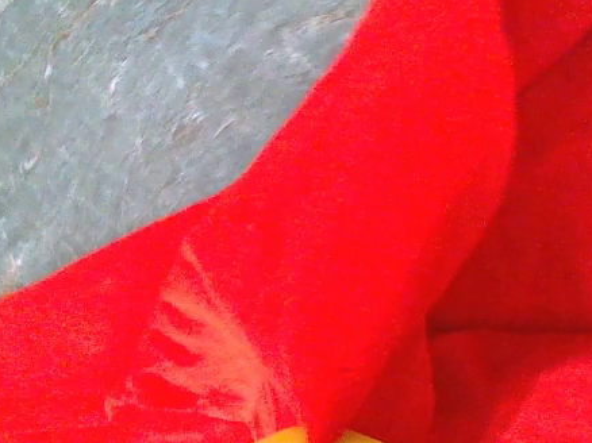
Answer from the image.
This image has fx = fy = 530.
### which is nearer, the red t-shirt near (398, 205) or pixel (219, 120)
the red t-shirt near (398, 205)

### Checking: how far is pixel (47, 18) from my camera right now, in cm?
That's 23.8 cm.

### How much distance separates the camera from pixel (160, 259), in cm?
Around 21.4 cm.

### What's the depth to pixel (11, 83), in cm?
It's roughly 25.2 cm from the lens.

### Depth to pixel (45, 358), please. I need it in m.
It's roughly 0.245 m from the lens.

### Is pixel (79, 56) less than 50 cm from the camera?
Yes.

